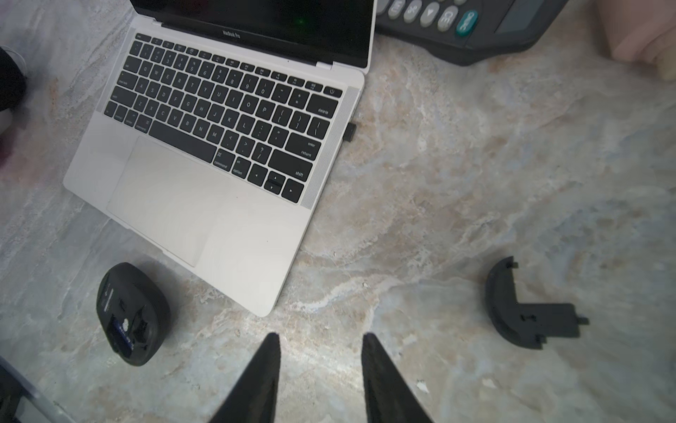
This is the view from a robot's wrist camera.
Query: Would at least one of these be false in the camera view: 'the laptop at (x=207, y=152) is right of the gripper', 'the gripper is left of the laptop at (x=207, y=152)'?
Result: yes
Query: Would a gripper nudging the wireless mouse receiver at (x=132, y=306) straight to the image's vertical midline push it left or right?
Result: right
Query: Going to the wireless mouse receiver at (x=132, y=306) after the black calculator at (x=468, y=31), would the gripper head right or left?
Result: left
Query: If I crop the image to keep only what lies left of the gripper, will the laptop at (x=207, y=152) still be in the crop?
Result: yes
